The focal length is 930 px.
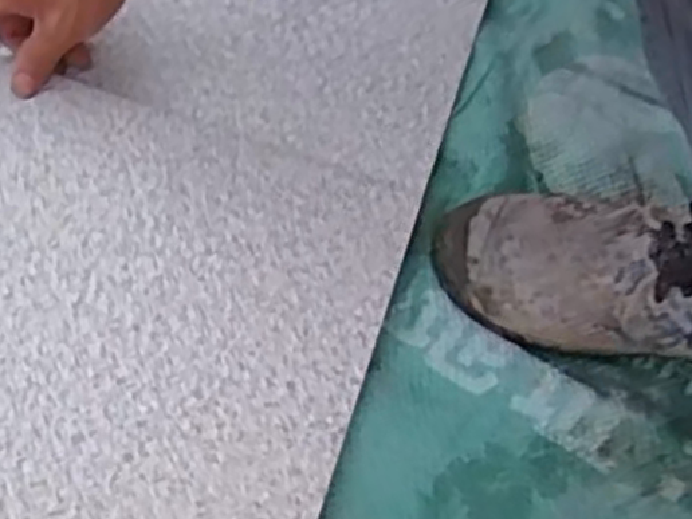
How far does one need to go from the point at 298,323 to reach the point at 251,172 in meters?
0.115

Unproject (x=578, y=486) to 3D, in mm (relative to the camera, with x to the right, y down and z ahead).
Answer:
(128, 130, 563)

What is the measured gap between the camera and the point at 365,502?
0.528 meters

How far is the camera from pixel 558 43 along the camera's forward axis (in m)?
0.761

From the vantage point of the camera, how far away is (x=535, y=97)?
2.375ft

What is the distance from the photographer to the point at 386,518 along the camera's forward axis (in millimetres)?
528

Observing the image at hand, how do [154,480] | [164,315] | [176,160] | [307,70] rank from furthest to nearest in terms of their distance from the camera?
1. [307,70]
2. [176,160]
3. [164,315]
4. [154,480]

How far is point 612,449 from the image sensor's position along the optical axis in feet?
1.873

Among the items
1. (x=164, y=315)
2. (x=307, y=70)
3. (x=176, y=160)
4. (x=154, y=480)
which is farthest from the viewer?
(x=307, y=70)

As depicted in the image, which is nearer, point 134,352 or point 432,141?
point 134,352

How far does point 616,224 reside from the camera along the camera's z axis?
0.617 metres

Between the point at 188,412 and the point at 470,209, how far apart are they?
0.224 m

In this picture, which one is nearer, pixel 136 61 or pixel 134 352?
pixel 134 352

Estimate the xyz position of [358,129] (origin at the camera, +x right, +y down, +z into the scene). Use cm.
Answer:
(0.5, -8.7, 65.8)

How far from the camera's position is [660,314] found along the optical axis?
0.569m

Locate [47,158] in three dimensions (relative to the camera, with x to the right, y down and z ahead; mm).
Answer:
(-193, -66, 586)

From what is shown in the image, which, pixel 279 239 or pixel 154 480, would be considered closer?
pixel 154 480

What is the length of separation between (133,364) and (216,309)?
0.062 meters

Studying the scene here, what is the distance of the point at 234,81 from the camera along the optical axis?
0.661 m

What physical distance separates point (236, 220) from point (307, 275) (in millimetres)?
58

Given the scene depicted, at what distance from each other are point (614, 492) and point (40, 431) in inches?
12.82

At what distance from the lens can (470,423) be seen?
0.566m

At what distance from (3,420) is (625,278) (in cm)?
36.3
